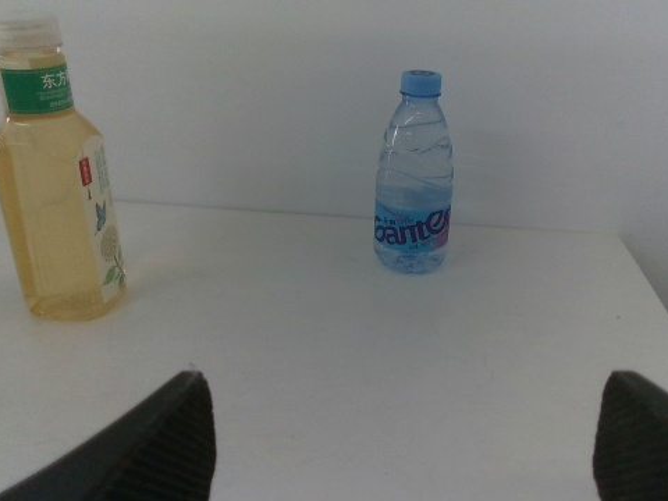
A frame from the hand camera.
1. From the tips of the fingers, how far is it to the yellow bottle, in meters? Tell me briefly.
roughly 0.358 meters
